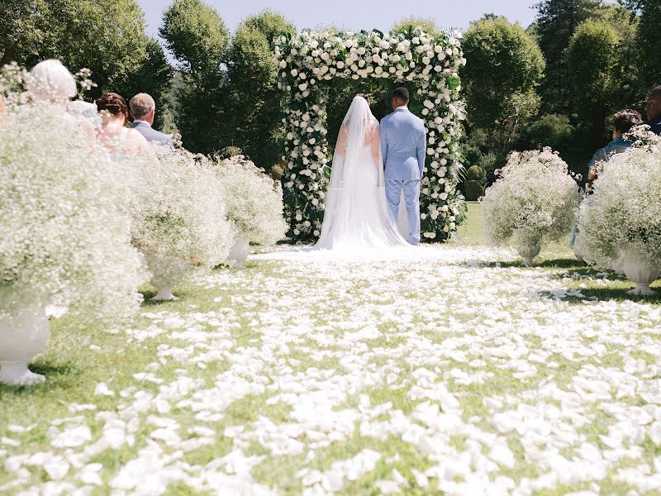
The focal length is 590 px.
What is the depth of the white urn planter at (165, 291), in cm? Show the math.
Endpoints: (152, 298), (178, 299)
Real size ≈ 32.0 cm
Size in pixels = √((178 − 152)² + (299 − 298)²) = 26 px
Distance from the camera = focal length × real size ÷ size in pixels = 590 × 32.0 ÷ 26 = 726.2 cm
